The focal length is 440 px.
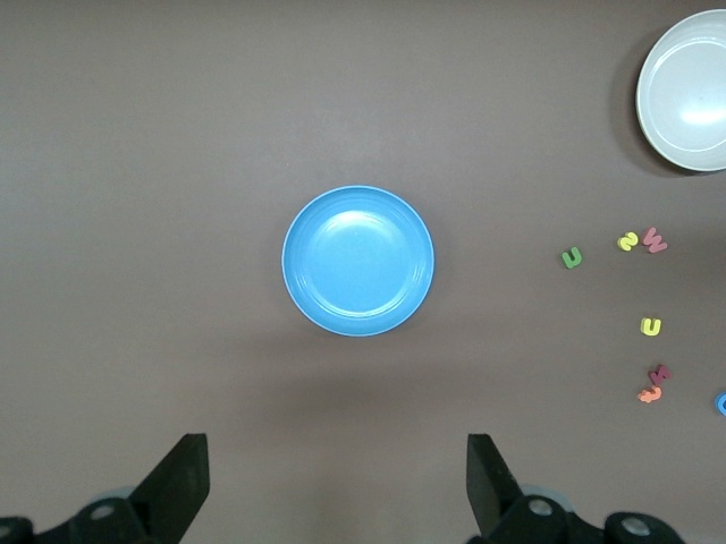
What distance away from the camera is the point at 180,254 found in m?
0.59

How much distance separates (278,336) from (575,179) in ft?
1.50

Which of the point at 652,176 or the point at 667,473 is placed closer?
the point at 652,176

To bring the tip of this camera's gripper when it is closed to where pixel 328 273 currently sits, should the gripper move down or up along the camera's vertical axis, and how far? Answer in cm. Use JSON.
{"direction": "up", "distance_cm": 6.7}

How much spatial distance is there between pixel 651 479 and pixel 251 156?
740mm

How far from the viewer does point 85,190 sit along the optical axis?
0.58 metres

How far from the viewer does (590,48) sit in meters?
0.57

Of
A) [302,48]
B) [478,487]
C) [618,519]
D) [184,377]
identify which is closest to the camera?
[618,519]

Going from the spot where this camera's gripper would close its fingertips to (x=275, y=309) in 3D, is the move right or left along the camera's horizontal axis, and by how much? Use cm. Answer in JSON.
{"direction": "left", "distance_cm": 11.5}

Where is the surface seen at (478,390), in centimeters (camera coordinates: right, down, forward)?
(15.8, 16.1, 62.3)

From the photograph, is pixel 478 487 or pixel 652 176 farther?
pixel 652 176

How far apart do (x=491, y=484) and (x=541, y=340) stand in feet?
1.78

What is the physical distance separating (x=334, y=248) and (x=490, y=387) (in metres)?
0.29

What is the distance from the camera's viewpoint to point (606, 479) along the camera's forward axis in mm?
645

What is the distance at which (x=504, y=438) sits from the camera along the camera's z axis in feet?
2.08

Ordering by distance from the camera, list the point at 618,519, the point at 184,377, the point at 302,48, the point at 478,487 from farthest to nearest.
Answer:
the point at 184,377 → the point at 302,48 → the point at 478,487 → the point at 618,519

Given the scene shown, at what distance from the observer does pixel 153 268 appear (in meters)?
0.59

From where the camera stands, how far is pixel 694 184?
596 millimetres

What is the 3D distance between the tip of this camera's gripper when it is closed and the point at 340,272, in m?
0.43

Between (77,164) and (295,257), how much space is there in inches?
12.28

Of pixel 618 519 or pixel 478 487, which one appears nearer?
pixel 618 519

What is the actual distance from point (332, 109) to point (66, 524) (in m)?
0.55

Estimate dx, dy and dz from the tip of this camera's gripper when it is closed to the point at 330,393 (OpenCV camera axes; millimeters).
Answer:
(-40, 102, 454)

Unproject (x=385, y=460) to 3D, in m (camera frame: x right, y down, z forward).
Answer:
(0.027, 0.265, 0.633)

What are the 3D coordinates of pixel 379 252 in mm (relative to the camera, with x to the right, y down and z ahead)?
(17, -33, 591)

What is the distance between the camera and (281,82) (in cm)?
56.7

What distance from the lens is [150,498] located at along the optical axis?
0.11 m
